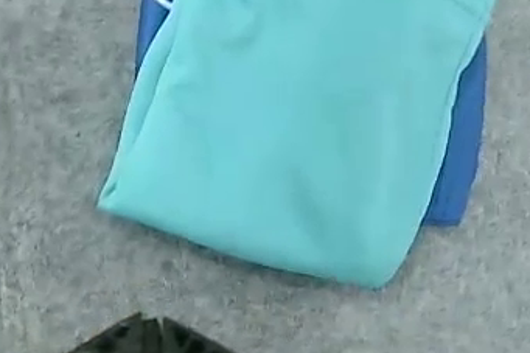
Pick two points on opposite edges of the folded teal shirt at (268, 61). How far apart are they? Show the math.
Physical span ≈ 14.0 cm
Edges: (162, 27), (449, 120)
Span in pixels = √((449 - 162)² + (120 - 27)²) = 302 px
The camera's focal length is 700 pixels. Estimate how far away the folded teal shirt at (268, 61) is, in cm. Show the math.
Distance from the camera = focal length × physical span / span in pixels = 700 × 14.0 / 302 = 32.5 cm
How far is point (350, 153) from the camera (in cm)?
31.5
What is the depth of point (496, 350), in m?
0.386
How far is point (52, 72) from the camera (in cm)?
30.0
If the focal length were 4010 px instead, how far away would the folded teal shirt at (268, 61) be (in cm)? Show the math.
Distance from the camera = focal length × physical span / span in pixels = 4010 × 14.0 / 302 = 185.9 cm
